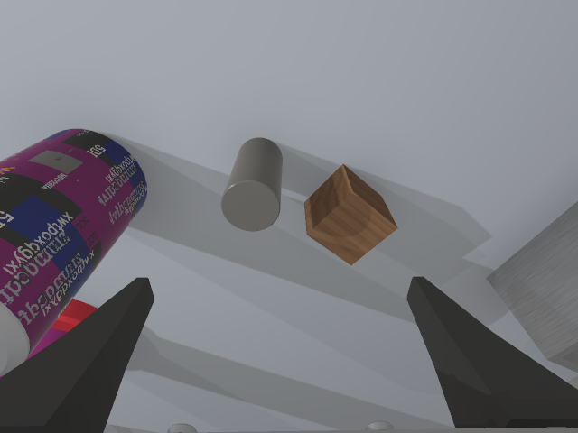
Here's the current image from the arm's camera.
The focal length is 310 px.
Q1. So is the cylinder at <254, 186> left of the fingers, or right of them?
A1. left

Q2. Which way, and how far, should the hand shift sideways to be centered on the cube at <348, 216>, in cm? Use signs: + is right.
A2. 3.8

Q3. Which way should the end effector shift to line up with the can at <58, 228>, left or right?
A3. left

Q4. Looking at the wrist feed, should the fingers be moved up or down to point at the cylinder at <254, 186>?
A4. up

Q5. What lateral offset do the fingertips have to make up to be aligned with pixel <329, 325>, in cm? Use signs: + is right.
A5. 4.2

Q6. Robot, how far are your fingertips from pixel <296, 210>, in cm?
A6. 11.3

Q7. Calculate the tool-frame translation, excluding approach, that aligns the gripper with pixel <284, 6>. Use cm. Count right and up as positive.
A7. [0.3, 8.9]

Q8. Tell me the distance from the camera to the cylinder at <254, 186>. Use cm.
A8. 14.3

